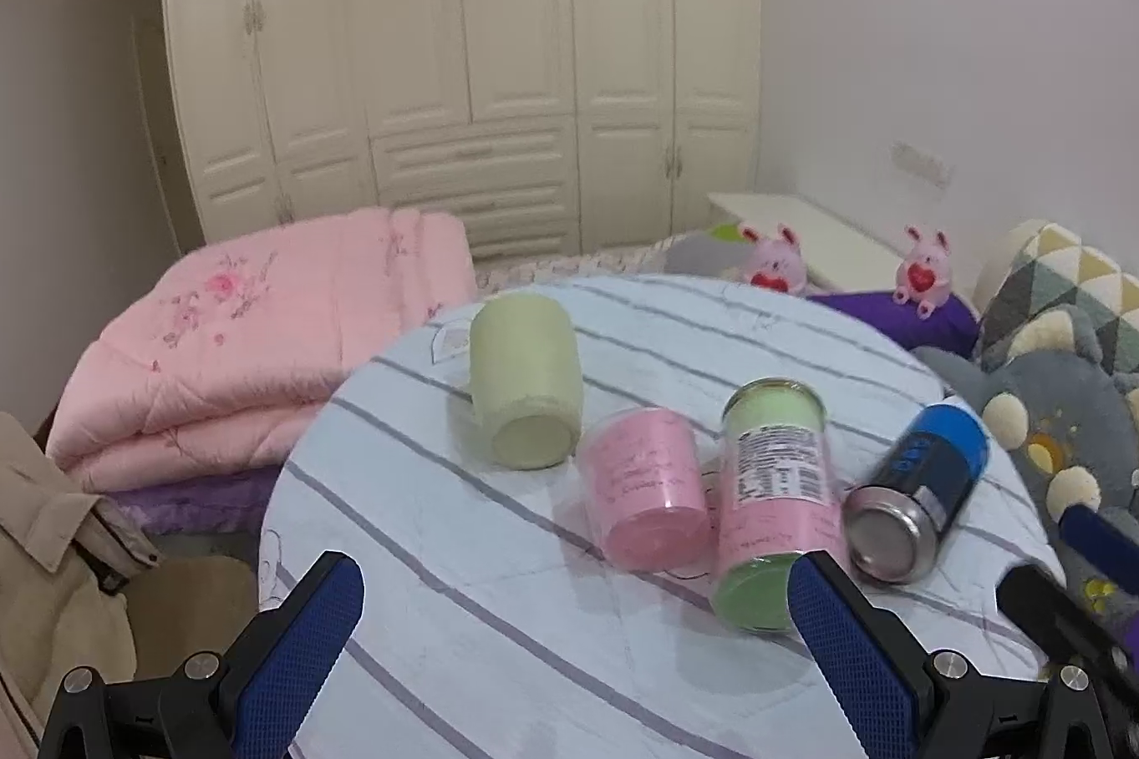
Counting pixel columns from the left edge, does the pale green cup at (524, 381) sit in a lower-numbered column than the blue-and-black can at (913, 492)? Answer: yes
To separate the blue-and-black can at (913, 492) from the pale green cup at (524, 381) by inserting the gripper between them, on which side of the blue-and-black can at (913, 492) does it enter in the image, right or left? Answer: left
